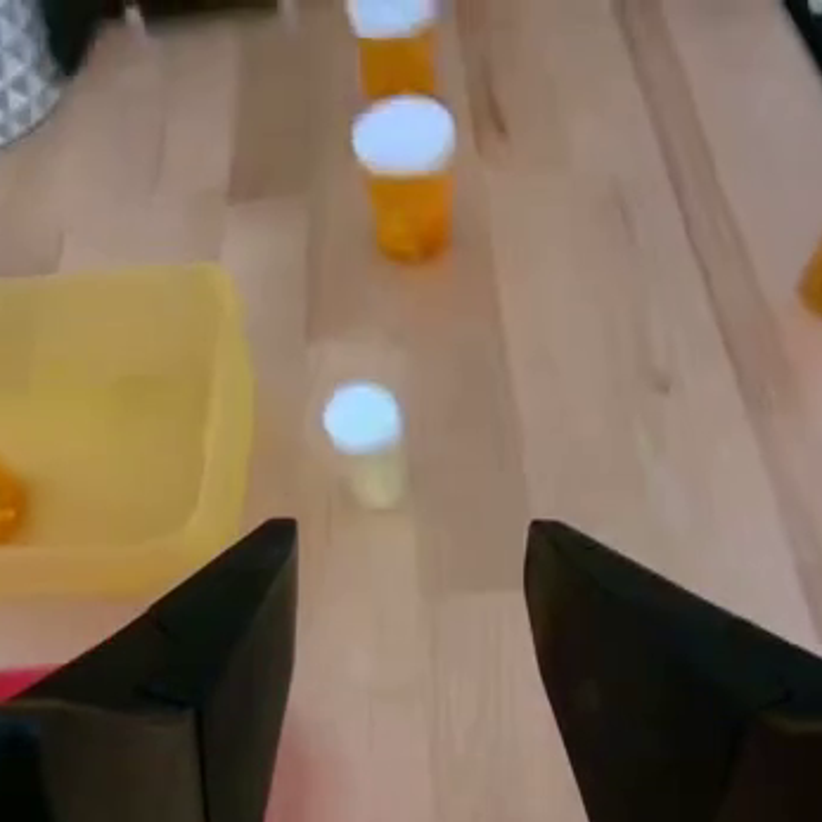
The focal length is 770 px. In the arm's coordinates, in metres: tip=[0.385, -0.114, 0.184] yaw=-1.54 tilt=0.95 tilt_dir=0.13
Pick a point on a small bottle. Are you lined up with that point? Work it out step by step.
Small bottle: at (363, 415)
Where the gripper would land, going straight down: (442, 790)
Error right in the picture ≈ -0.020 m
Error up in the picture ≈ 0.114 m
Picture right, in the arm's axes = (cos(yaw), sin(yaw)) = (cos(-1.54), sin(-1.54)) = (0.031, -1.000)
Picture up, in the arm's axes = (-sin(yaw), cos(yaw)) = (1.000, 0.031)
Move = error right * picture right + error up * picture up = -0.020 * (0.031, -1.000) + 0.114 * (1.000, 0.031) = (0.113, 0.024) m
Target = tip + move = (0.385, -0.114) + (0.113, 0.024) = (0.498, -0.090) m
Length of the move = sqrt(0.113^2 + 0.024^2) = 0.116 m
Lined up (within 0.02 m)? 0.116 >= 0.02, so no
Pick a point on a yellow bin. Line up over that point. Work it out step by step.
Yellow bin: at (88, 365)
Where the gripper would land, going straight down: (442, 790)
Error right in the picture ≈ -0.155 m
Error up in the picture ≈ 0.187 m
Picture right, in the arm's axes = (cos(yaw), sin(yaw)) = (cos(-1.54), sin(-1.54)) = (0.031, -1.000)
Picture up, in the arm's axes = (-sin(yaw), cos(yaw)) = (1.000, 0.031)
Move = error right * picture right + error up * picture up = -0.155 * (0.031, -1.000) + 0.187 * (1.000, 0.031) = (0.182, 0.161) m
Target = tip + move = (0.385, -0.114) + (0.182, 0.161) = (0.567, 0.047) m
Length of the move = sqrt(0.182^2 + 0.161^2) = 0.243 m
Lined up before moving (within 0.02 m)? 0.243 >= 0.02, so no
